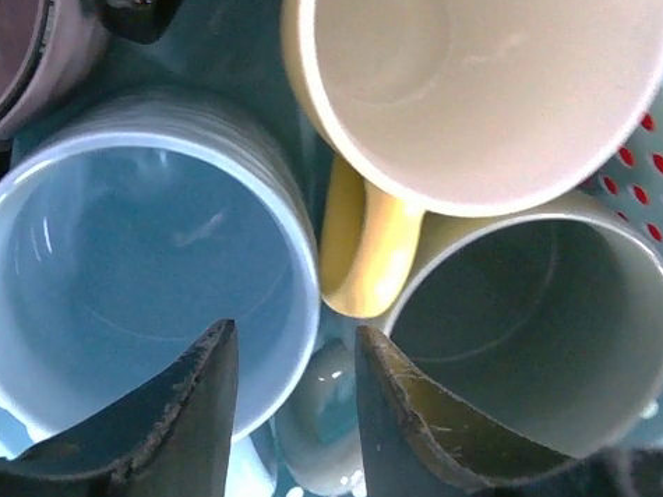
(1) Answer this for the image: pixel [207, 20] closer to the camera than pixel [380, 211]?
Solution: no
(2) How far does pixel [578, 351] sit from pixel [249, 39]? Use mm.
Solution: 160
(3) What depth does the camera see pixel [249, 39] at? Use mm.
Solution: 212
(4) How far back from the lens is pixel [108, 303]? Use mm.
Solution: 209
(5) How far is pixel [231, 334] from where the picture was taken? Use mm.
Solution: 134
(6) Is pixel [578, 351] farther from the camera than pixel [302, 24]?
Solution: yes
